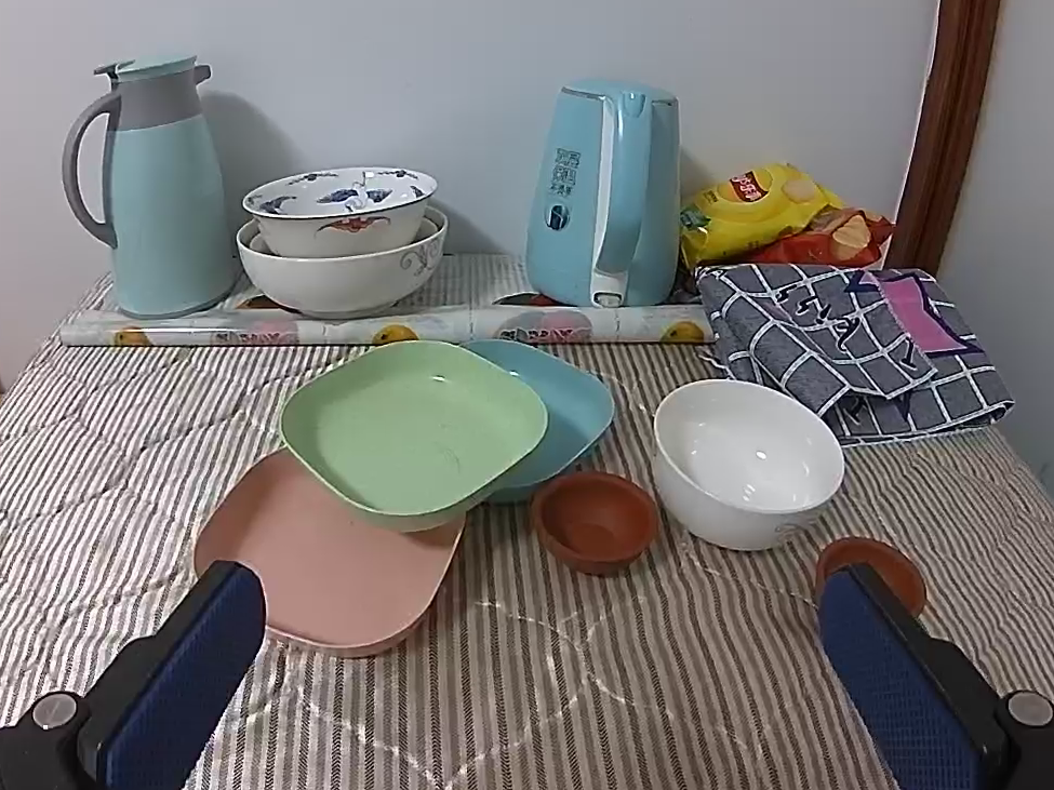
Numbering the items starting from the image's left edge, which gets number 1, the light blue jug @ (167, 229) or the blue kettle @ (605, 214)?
the light blue jug
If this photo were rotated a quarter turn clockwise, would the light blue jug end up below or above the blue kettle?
above
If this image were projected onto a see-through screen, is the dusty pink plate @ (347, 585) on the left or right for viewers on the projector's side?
left
